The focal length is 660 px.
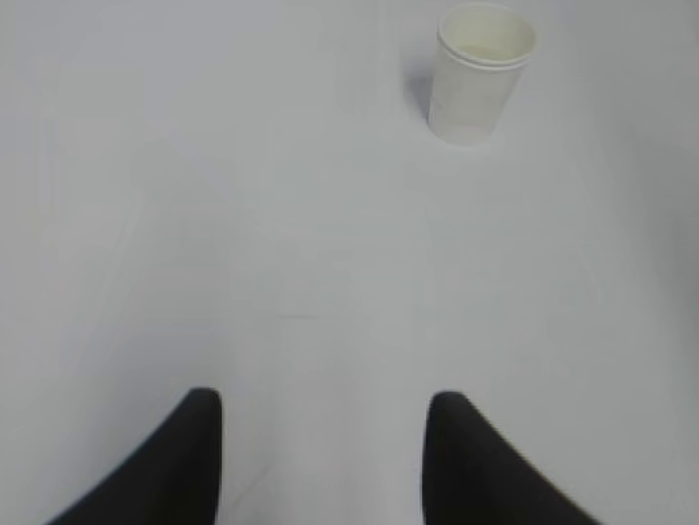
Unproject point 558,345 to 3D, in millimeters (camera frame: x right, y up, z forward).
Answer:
(129, -51, 420)

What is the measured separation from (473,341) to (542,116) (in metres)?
0.239

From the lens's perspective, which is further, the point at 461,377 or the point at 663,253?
the point at 663,253

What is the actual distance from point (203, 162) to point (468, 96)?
0.202 m

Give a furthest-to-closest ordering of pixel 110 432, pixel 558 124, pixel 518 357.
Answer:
1. pixel 558 124
2. pixel 518 357
3. pixel 110 432

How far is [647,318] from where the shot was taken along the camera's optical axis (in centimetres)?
43.8

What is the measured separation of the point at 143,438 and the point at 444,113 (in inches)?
12.68

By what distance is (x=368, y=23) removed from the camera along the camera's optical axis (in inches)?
24.59

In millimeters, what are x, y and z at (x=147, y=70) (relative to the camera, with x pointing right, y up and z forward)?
(-172, 163, 554)

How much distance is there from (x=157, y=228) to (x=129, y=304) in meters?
0.064

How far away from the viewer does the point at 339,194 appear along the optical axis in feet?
1.593

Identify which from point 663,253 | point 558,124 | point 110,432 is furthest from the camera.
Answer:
point 558,124

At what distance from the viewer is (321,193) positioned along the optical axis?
485 mm

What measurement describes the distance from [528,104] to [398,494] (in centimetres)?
35.7

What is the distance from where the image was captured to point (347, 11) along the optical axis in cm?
63.4

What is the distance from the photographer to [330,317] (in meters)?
0.419

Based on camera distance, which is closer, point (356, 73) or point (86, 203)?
point (86, 203)

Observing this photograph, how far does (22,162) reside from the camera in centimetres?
47.6

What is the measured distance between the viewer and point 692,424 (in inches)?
15.50

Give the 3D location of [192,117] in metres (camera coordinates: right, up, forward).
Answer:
(-0.126, 0.116, 0.523)

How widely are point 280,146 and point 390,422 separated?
23.7cm

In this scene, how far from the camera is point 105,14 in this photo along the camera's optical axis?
598 millimetres

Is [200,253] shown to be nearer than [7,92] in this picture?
Yes
